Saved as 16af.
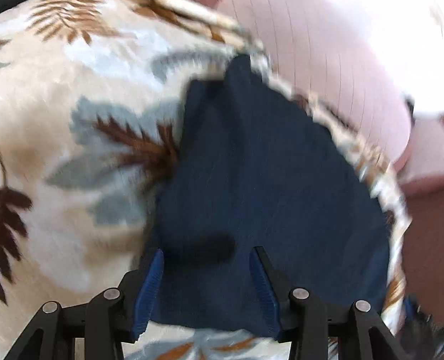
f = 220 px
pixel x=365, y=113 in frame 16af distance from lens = 41 cm
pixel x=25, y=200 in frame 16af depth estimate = 10 cm
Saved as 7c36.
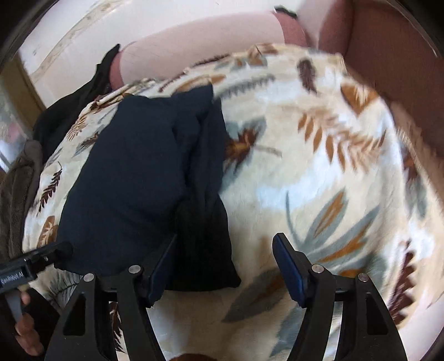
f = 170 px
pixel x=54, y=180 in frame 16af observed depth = 12 cm
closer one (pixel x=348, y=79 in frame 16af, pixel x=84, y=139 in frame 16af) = pixel x=84, y=139 in frame 16af
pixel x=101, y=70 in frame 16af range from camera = 17 cm
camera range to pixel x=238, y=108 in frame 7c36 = 24 cm
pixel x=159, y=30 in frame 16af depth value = 24 cm
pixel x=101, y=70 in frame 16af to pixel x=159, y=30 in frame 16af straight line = 12 cm
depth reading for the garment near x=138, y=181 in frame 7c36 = 13 cm
